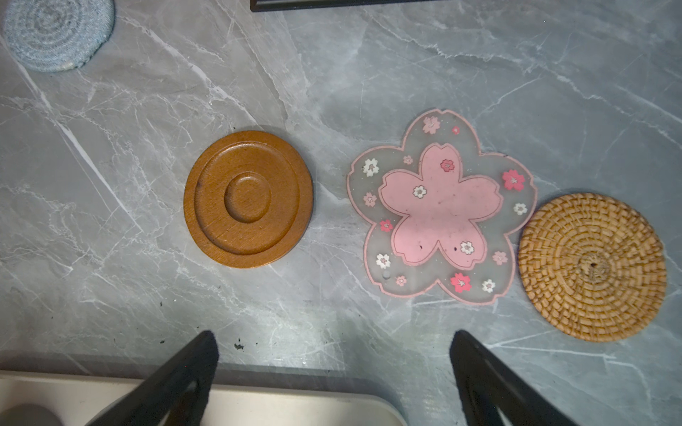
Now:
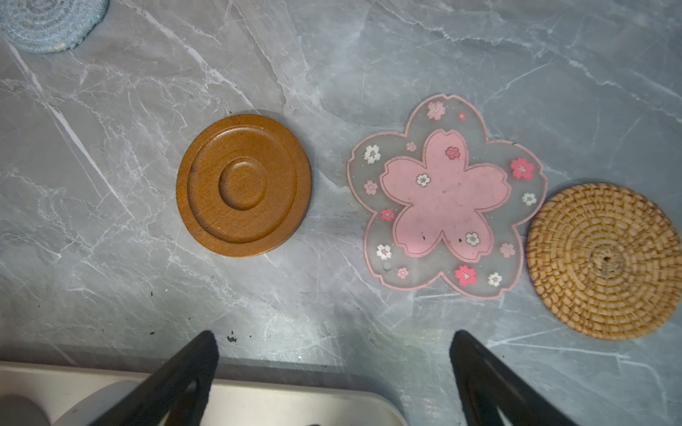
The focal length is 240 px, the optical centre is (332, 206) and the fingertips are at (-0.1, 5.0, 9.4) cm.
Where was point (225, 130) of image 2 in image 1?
[230, 146]
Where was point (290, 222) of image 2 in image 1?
[293, 234]
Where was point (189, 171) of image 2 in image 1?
[195, 186]
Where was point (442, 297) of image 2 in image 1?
[439, 303]
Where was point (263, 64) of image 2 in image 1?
[265, 81]
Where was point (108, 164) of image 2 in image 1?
[116, 179]
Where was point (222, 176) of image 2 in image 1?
[227, 190]
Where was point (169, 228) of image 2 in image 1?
[177, 240]
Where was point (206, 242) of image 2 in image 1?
[213, 254]
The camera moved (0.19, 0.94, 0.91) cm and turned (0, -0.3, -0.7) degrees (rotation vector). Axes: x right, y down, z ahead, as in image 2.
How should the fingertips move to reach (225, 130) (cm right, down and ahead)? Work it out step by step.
Match in image 1: (230, 146)
Lens distortion: small
With the camera's turn undone = (230, 146) rotated by (0, 0.3, 0.7) degrees = (232, 145)
Parallax in y = 145 - 130 = 15 px
Pixels from centre = 145 - 206 = -61 px
Depth = (focal length * move down - pixels from centre * move ahead) / parallax = (240 * 0.94 - (-61) * 0.91) / 15 = (225.6 - (-55.51)) / 15 = 281.11 / 15 = 18.7 cm
Right of the camera ≈ -8.4 cm
Down from the camera ≈ -5.6 cm
From the fingertips = (right, down, depth) - fingertips = (-8.4, -5.6, 18.7) - (-0.1, 5.0, 9.4) = (-8.3, -10.6, 9.3) cm
Between the fingers? no
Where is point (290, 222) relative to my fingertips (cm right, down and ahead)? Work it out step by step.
Match in image 1: (293, 234)
Lens distortion: small, but non-square pixels can throw off triangulation
Depth ≈ 18.6 cm
Right of the camera = (x - centre x) * depth / focal length = (290 - 332) * 18.6 / 240 = -3.3 cm
Down from the camera = (y - centre y) * depth / focal length = (222 - 206) * 18.6 / 240 = 1.2 cm
From the fingertips = (right, down, depth) - fingertips = (-3.3, 1.2, 18.6) - (-0.1, 5.0, 9.4) = (-3.2, -3.8, 9.2) cm
Between the fingers? no
